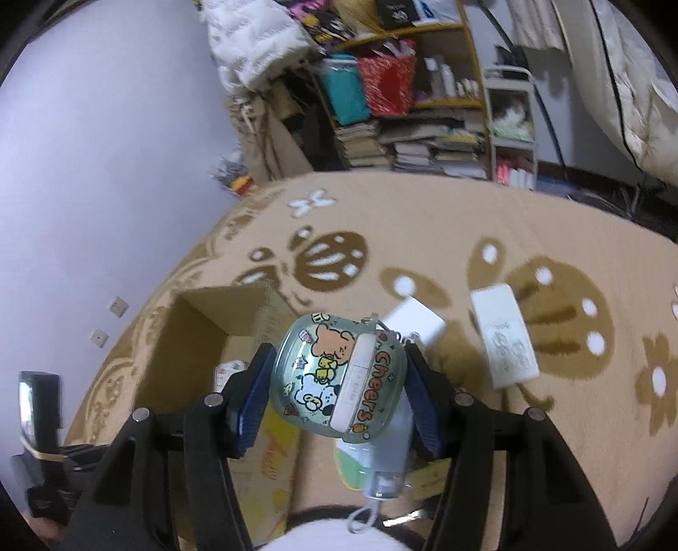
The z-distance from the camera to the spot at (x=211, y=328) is 0.307 meters.
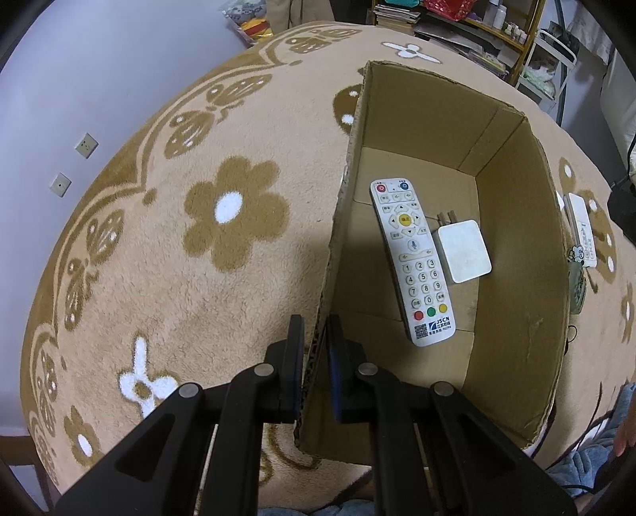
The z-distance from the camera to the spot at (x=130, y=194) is 0.252 meters.
